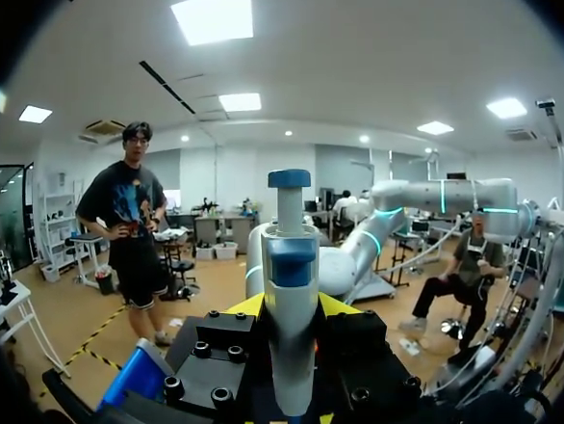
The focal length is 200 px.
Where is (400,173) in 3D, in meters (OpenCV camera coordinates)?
(3.700, -1.220, 5.557)

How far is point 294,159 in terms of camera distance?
17.378 ft

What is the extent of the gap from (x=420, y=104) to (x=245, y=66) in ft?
8.196

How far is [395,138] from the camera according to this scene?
159.45 inches

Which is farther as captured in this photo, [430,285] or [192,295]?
[192,295]

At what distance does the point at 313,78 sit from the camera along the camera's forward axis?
6.871 ft

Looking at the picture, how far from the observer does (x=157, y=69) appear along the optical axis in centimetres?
149.4

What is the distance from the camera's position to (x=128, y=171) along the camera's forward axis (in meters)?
1.007

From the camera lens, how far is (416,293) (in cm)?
206.8

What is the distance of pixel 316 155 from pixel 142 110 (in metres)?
4.358

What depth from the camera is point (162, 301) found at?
199.1 centimetres

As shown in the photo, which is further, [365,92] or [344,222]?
[344,222]

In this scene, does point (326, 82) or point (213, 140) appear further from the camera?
point (213, 140)

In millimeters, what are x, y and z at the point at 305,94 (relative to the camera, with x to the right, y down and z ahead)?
(324, -1688, 2590)

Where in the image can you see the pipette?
[290, 267]

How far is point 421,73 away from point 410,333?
2701 mm

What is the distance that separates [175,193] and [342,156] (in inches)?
187.21

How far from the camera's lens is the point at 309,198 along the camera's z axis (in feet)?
18.047
